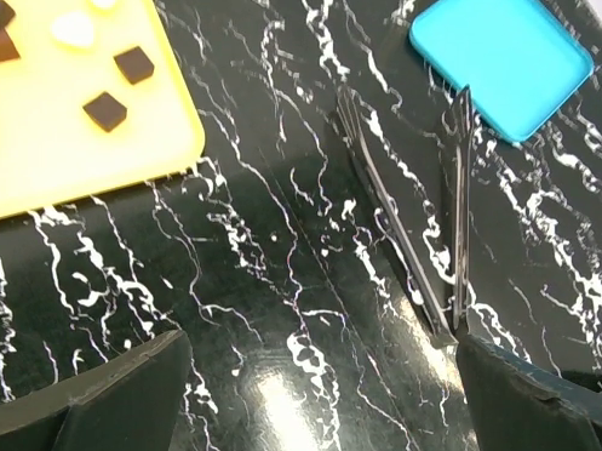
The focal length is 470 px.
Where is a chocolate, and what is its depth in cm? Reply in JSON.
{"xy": [132, 62], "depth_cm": 42.3}
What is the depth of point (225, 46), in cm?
47.3
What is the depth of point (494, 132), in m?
0.532
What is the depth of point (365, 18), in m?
0.526
